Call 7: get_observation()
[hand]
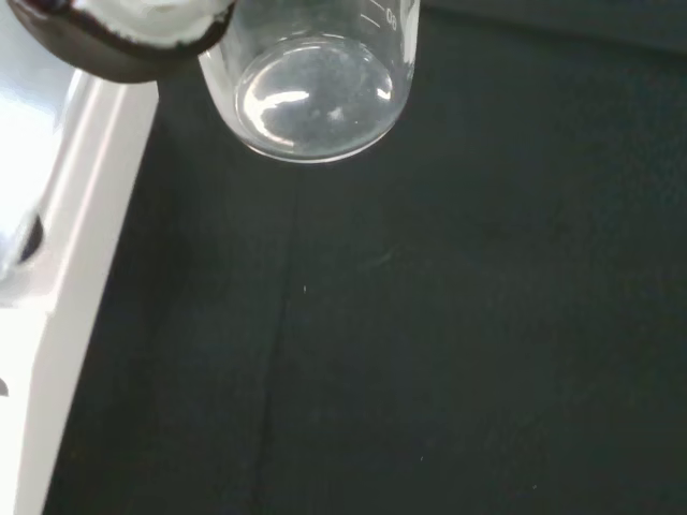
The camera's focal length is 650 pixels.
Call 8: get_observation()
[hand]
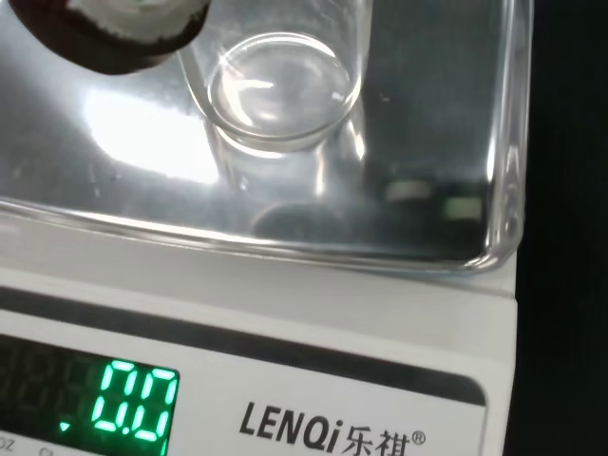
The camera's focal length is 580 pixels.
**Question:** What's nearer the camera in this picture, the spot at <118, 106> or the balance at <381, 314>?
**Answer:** balance at <381, 314>

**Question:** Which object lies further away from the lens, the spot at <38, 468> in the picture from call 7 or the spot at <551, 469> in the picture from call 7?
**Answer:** spot at <551, 469> in the picture from call 7

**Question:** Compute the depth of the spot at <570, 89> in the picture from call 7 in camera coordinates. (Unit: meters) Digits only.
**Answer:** 0.397

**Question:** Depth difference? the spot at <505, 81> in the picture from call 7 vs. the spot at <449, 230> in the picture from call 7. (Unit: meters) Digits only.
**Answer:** 0.056

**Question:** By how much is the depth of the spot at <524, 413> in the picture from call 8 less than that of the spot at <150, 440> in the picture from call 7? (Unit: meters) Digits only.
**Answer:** 0.068

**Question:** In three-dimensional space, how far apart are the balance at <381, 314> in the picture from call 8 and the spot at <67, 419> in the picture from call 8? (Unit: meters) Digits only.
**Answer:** 0.089

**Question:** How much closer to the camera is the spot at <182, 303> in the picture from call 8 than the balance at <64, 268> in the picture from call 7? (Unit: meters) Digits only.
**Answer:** 0.078

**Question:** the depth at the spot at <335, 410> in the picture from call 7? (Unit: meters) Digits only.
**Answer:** 0.284

